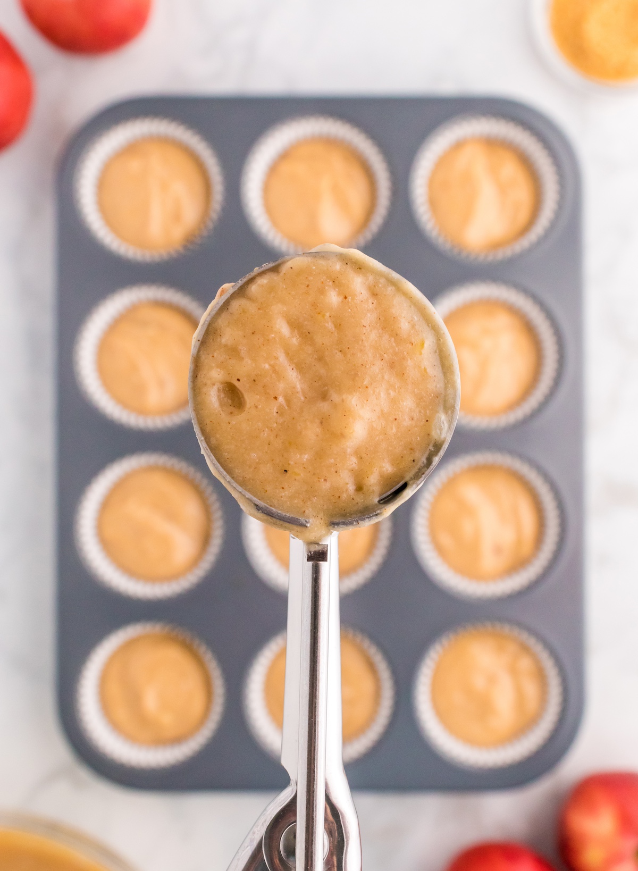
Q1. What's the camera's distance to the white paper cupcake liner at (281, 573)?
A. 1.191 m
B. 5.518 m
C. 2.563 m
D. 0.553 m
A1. D. 0.553 m

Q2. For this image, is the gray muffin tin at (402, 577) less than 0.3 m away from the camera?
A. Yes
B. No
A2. B. No

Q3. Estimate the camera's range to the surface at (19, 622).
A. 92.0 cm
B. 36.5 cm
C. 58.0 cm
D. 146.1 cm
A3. C. 58.0 cm

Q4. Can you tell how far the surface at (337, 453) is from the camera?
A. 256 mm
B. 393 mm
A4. B. 393 mm

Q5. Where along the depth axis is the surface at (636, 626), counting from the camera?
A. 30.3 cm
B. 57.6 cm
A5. B. 57.6 cm

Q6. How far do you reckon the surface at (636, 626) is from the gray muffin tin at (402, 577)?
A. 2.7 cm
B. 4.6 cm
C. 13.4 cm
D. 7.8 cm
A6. C. 13.4 cm

